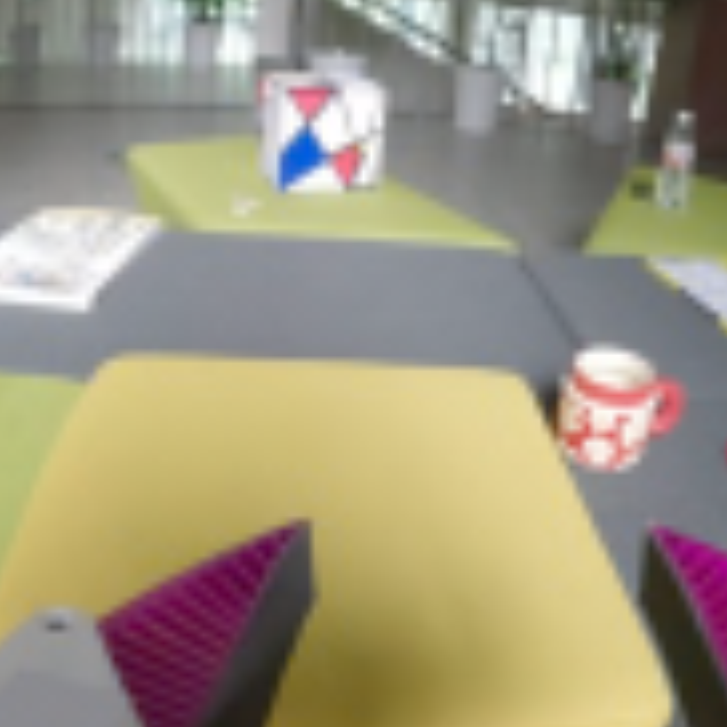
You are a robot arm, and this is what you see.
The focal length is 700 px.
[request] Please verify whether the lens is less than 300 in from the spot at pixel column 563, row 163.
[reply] Yes.
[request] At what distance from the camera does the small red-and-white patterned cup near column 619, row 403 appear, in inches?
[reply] 23.3 in.
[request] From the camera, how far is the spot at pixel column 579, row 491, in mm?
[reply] 601 mm.
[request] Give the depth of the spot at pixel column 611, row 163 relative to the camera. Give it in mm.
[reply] 3963 mm.
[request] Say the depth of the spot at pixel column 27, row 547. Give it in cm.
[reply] 45.0 cm.
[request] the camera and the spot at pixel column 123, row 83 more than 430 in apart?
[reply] No.
